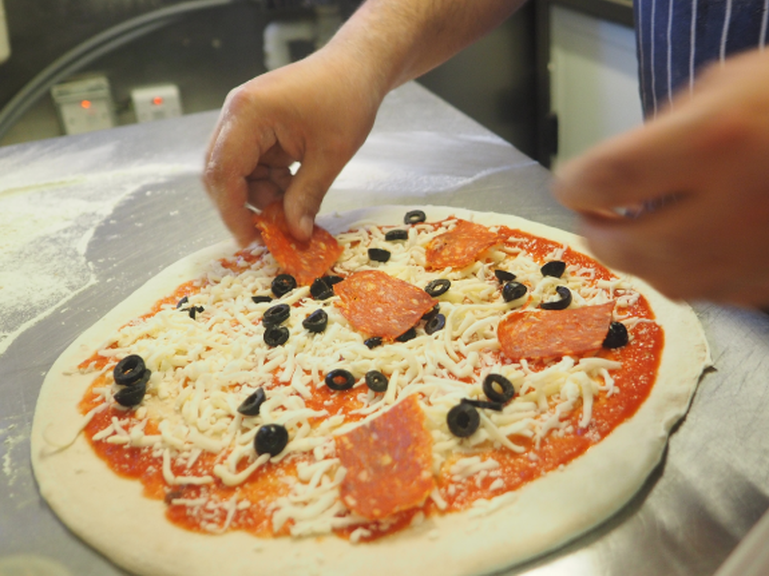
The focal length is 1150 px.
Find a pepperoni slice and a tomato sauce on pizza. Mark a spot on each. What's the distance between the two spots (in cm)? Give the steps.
Pepperoni slice: at (387, 463), depth ≈ 54.9 cm
Tomato sauce on pizza: at (364, 382), depth ≈ 61.6 cm
Gap in the image plane ≈ 3.3 cm
Depth gap = 61.6 - 54.9 = 6.7 cm
Straight-line distance = √(gap in the image plane² + depth gap²) = √(3.3² + 6.7²) = 7.5 cm
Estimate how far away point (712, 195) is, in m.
0.43
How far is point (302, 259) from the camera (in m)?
0.71
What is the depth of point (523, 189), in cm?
82.3
